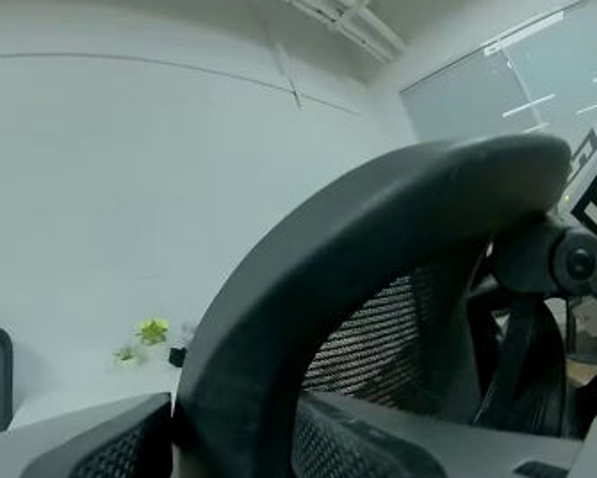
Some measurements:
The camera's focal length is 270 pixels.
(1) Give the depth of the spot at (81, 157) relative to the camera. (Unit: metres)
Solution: 1.16 m
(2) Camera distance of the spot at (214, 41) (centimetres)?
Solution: 220 cm
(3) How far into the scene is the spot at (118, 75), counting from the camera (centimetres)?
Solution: 144 cm
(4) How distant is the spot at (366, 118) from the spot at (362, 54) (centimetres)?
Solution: 139 cm
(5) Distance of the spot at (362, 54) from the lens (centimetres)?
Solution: 419 cm
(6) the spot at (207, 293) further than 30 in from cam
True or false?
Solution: true
